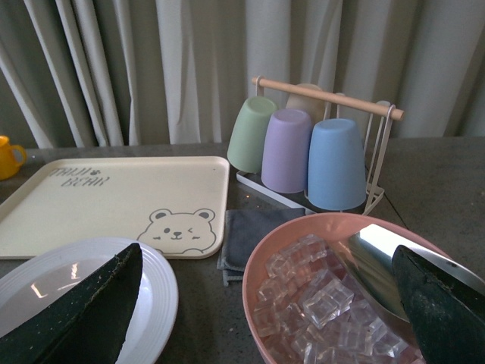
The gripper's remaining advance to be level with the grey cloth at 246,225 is 10.7 in.
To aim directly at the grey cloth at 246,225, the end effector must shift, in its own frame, down.
